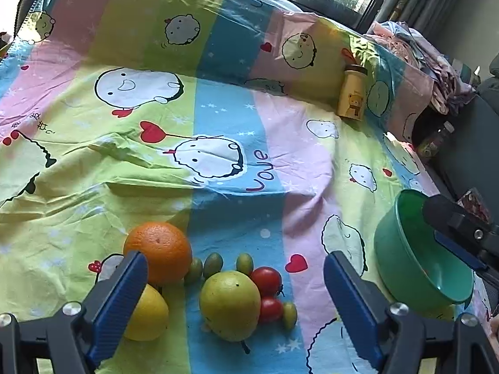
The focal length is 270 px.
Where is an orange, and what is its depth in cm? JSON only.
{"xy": [166, 248], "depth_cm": 21.7}
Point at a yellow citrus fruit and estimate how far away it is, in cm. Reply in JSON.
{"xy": [149, 318], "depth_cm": 17.9}
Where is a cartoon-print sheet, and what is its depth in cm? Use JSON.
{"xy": [103, 127], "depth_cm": 34.2}
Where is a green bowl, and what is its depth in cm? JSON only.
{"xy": [423, 275], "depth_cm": 24.6}
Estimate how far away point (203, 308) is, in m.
0.208
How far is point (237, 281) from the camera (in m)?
0.215
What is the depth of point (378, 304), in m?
0.077
